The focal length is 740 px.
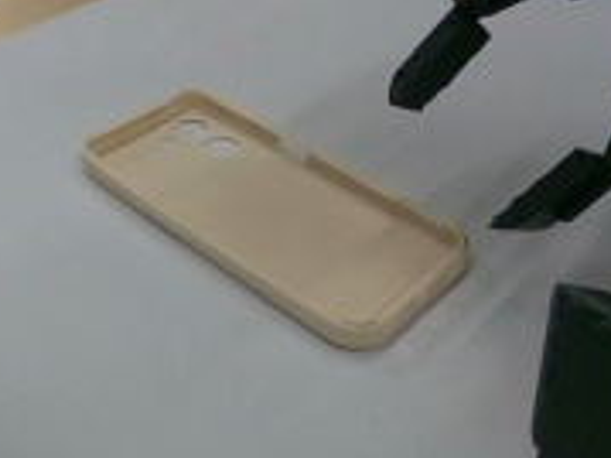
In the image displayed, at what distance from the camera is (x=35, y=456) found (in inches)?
8.84

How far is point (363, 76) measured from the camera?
43.4 cm

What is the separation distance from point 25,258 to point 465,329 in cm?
17.7

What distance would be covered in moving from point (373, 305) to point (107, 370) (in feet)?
0.349

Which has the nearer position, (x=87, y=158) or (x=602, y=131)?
(x=87, y=158)

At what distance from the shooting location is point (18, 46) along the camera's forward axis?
432mm

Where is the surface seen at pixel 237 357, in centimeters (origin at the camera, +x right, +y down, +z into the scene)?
(-2.5, 4.7, 26.8)

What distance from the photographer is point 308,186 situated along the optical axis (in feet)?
1.153

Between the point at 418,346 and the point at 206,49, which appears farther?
the point at 206,49

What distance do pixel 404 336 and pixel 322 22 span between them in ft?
0.856

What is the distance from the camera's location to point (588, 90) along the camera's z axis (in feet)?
1.451

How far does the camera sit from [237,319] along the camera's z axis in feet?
0.929

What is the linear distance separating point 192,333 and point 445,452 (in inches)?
3.82

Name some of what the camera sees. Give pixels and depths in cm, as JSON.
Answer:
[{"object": "case", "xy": [274, 210], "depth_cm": 33.5}]

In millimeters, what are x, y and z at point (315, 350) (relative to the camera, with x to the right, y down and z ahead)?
(3, 45, 276)

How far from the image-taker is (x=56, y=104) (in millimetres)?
387

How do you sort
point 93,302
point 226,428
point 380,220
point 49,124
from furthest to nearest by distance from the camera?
1. point 49,124
2. point 380,220
3. point 93,302
4. point 226,428

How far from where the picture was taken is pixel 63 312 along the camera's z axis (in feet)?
0.896
